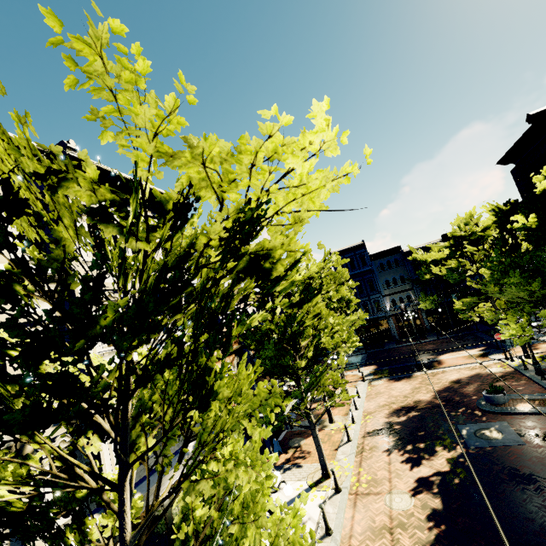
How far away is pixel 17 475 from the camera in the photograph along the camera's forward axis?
3.84 meters

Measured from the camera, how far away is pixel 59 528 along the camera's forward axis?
5023mm

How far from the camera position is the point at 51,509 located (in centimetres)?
322

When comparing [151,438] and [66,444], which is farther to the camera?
[66,444]

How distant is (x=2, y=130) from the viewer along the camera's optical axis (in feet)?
10.8

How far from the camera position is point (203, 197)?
3.46 meters

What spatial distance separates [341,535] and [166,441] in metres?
8.01

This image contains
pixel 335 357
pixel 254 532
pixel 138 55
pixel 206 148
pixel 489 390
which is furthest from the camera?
pixel 335 357

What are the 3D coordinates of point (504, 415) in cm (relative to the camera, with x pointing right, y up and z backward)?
(1137, -702, -1341)

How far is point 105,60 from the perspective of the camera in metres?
2.30

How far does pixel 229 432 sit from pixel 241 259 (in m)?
3.29

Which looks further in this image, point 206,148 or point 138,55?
point 206,148

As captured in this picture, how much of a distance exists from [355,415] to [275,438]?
5240 millimetres

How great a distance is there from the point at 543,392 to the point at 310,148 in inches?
772

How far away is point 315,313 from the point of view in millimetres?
12938

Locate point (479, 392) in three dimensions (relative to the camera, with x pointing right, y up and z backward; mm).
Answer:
(12476, -7207, -16531)

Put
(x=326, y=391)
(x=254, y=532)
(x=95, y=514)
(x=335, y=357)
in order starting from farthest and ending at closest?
(x=335, y=357), (x=326, y=391), (x=95, y=514), (x=254, y=532)

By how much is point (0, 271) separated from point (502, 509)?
13.9 m

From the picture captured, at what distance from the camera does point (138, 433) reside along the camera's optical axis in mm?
5566

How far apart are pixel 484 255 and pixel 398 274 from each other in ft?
61.6

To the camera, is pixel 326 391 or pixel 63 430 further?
pixel 326 391

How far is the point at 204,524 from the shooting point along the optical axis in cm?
530

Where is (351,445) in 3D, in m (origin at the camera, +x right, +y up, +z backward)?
(4.05, -8.95, -14.15)
